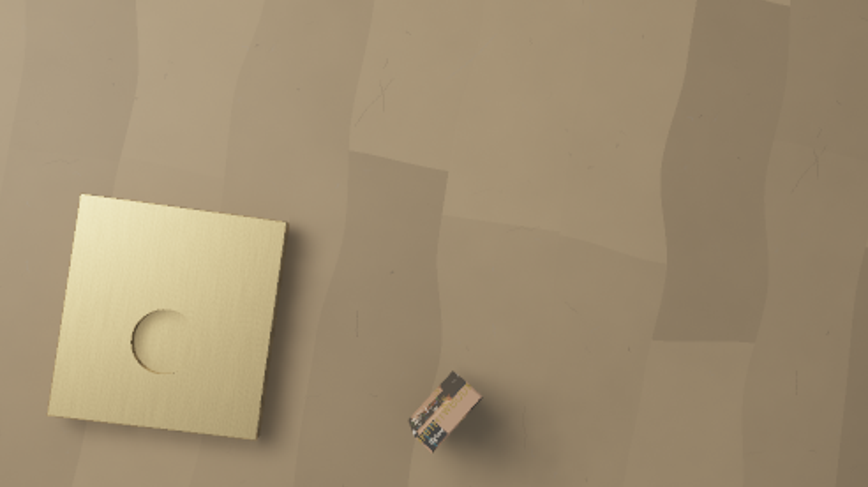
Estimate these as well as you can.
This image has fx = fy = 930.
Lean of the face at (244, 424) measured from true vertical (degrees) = 90
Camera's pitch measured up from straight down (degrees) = 6
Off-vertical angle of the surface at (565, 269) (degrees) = 90
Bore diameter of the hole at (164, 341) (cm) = 3
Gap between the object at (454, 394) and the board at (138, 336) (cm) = 7
